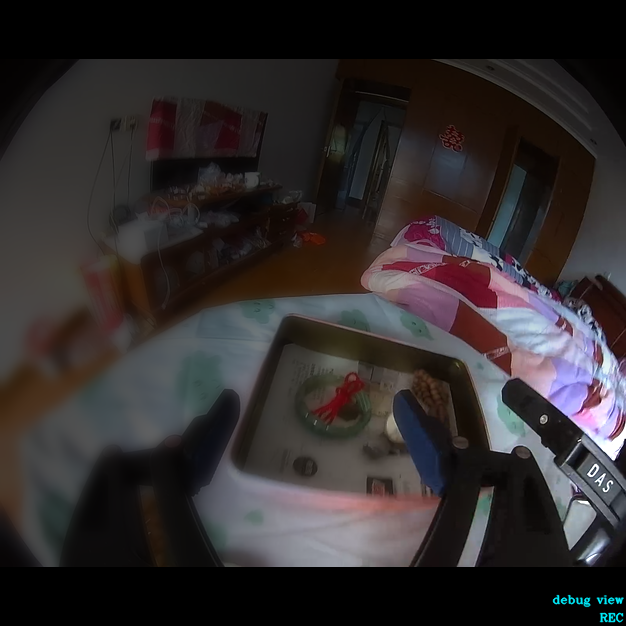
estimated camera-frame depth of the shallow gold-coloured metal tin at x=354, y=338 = 0.8 feet.
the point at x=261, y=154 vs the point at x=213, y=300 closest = The point at x=213, y=300.
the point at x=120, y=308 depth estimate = 2.9 feet.
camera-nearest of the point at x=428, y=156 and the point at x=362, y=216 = The point at x=428, y=156.
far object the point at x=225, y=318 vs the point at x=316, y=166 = The point at x=316, y=166.
